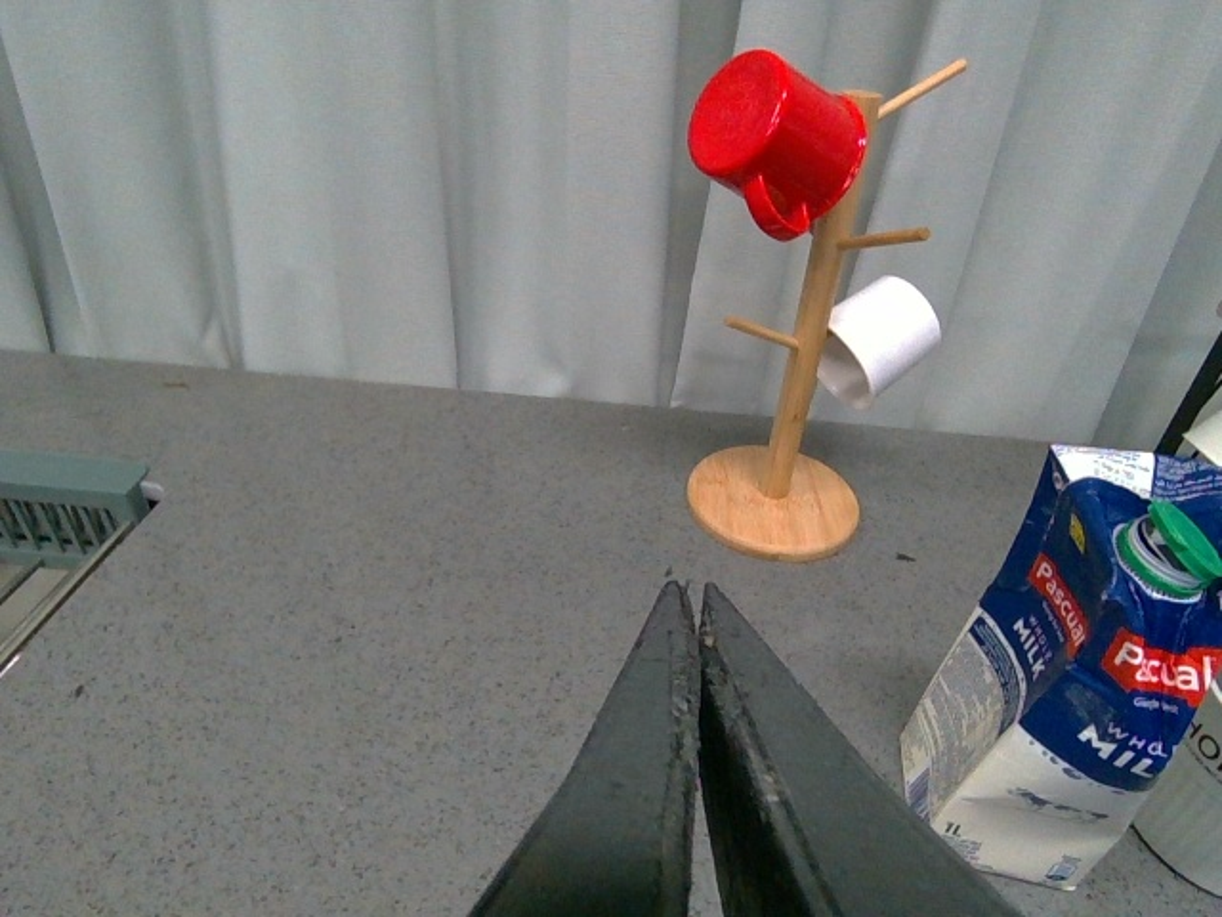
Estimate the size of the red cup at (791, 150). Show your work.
True size ≈ 9.2 cm
Edge pixels: (714, 75), (840, 198)
Apparent size = √((840 − 714)² + (198 − 75)²) = 176 px
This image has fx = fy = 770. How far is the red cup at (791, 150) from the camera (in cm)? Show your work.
Depth = focal length × true size / apparent size = 770 × 9.2 / 176 = 40.2 cm
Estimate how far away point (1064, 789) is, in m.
0.294
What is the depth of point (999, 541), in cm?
56.9
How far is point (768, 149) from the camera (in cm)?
37.6
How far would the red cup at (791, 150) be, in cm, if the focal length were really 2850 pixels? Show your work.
Depth = focal length × true size / apparent size = 2850 × 9.2 / 176 = 149.0 cm
